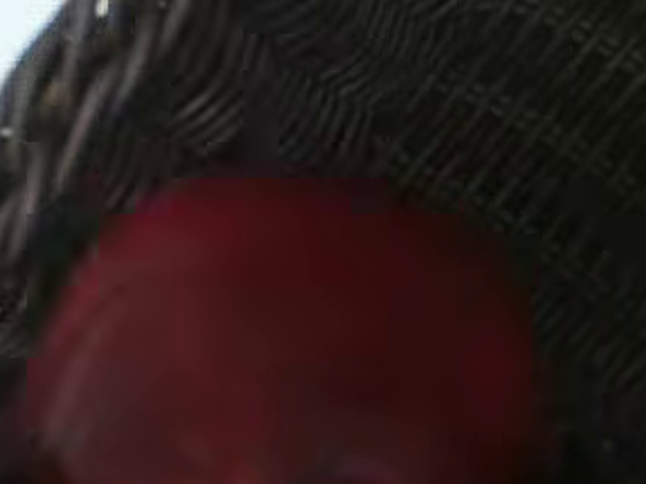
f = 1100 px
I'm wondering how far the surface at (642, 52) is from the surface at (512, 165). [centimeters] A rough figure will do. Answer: About 3 centimeters apart.
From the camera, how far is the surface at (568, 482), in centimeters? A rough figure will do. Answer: 11 centimeters, roughly.
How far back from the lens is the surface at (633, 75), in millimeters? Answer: Around 192 millimeters.
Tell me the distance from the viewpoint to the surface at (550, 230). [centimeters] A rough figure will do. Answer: Roughly 19 centimeters.
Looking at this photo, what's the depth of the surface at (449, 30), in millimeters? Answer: Maybe 191 millimeters.
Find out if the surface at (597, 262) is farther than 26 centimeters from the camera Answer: Nope
